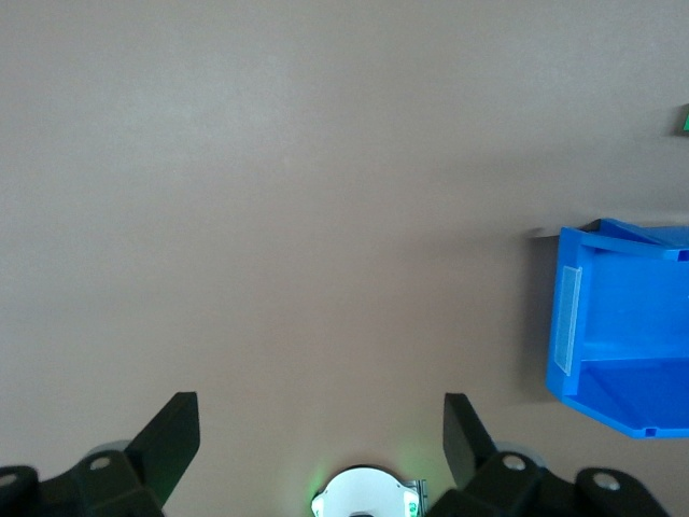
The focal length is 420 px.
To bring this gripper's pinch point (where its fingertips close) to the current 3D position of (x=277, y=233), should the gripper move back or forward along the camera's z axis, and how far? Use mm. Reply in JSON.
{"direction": "forward", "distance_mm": 423}

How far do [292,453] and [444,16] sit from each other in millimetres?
675

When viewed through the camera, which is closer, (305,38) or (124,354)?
(305,38)

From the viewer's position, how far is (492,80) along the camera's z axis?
0.526 metres

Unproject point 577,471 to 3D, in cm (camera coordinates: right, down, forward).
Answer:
(37.1, 33.6, 66.7)

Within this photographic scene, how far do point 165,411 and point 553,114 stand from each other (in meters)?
0.569

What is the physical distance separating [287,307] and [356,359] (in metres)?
0.131

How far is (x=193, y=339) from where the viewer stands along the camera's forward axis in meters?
0.633

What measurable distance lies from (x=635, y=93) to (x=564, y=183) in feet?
0.451

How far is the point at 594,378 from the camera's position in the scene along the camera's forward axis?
607mm

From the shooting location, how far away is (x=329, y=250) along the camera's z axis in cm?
59.1

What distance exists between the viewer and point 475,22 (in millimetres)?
513

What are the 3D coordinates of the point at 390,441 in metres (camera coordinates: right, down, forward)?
(0.068, 0.287, 0.670)

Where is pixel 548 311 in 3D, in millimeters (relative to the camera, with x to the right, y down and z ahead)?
(293, 71, 606)

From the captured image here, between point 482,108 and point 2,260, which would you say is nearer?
point 482,108

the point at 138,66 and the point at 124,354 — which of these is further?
the point at 124,354

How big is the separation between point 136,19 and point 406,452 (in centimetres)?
73.0

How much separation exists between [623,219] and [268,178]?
0.490m

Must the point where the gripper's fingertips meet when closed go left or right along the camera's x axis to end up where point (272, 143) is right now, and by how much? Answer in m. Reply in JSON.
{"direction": "left", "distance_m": 0.089}

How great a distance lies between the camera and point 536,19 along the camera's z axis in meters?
0.512

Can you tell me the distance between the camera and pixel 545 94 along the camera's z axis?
1.735 ft

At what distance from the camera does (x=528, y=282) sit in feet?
1.948

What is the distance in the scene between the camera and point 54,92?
0.545 meters

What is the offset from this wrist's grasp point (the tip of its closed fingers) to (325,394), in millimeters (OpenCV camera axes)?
(-24, 143, 487)

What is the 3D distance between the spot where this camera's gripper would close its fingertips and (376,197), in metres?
0.435
